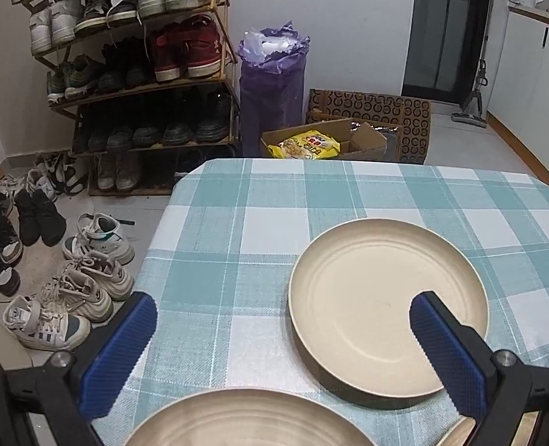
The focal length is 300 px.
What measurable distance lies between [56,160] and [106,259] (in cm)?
70.9

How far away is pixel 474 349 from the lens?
0.068 m

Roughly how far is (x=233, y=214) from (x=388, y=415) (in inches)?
10.99

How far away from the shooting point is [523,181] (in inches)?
16.58

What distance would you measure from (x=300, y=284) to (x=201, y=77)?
2.397ft

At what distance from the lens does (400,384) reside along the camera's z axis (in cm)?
20.9

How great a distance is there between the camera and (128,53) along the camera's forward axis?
77.4 centimetres

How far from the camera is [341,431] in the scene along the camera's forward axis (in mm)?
177

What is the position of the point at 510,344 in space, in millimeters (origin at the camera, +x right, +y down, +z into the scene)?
(241, 131, 222)

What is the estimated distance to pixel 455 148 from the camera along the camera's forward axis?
137.1 cm

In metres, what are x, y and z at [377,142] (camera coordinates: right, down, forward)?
(0.305, -0.236, 0.836)

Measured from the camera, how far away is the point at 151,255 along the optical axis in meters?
0.320

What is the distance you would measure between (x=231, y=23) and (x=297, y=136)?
485 mm

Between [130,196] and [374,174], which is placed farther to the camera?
[130,196]

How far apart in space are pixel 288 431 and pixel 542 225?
0.464 meters

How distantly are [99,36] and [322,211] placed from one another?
3.417 feet

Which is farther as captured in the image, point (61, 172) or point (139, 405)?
point (61, 172)

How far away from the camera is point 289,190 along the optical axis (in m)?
0.403

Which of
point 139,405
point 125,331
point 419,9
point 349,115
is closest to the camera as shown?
point 125,331

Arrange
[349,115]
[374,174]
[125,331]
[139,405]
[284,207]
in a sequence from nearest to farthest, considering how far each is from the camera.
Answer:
[125,331], [139,405], [284,207], [374,174], [349,115]

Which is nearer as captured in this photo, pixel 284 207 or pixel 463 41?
pixel 284 207

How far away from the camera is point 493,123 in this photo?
5.147ft

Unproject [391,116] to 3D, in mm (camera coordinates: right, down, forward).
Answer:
(441, -398, 1033)
